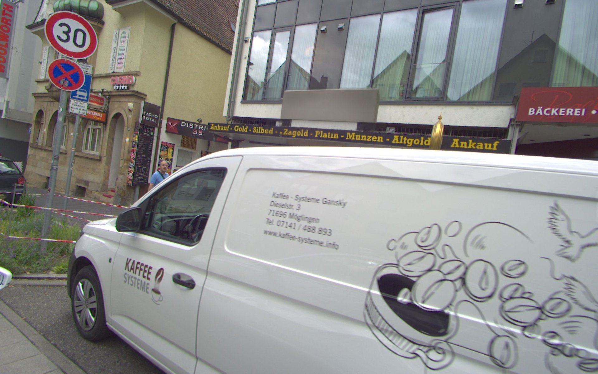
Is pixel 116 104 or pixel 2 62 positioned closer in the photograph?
pixel 116 104

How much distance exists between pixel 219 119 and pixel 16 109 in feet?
41.5

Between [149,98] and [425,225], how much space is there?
12.7 m

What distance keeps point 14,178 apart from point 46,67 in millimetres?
6070

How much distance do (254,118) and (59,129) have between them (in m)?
10.4

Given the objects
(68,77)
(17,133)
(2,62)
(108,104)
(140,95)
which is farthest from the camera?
(17,133)

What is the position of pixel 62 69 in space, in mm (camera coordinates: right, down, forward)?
(-3280, -1675, 4241)

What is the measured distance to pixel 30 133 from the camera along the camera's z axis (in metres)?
17.2

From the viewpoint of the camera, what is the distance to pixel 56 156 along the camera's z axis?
14364 millimetres

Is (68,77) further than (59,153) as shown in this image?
No

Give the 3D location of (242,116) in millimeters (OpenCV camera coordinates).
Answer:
(-2219, -2908, 11825)

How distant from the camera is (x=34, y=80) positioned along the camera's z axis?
59.3 ft

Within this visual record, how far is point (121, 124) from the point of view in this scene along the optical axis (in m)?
12.5

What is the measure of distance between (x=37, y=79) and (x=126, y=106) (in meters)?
11.6

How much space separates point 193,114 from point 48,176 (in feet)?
25.5

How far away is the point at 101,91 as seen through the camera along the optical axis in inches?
495

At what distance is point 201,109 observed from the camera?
13.9 m

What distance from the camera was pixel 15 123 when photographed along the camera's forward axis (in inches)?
811

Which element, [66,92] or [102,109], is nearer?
[66,92]

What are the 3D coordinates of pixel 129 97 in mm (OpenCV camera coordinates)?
(-6361, -3510, 11456)

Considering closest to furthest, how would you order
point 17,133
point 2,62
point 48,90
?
point 48,90 < point 2,62 < point 17,133

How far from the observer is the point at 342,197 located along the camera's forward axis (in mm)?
1273

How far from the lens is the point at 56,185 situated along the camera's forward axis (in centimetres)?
1409
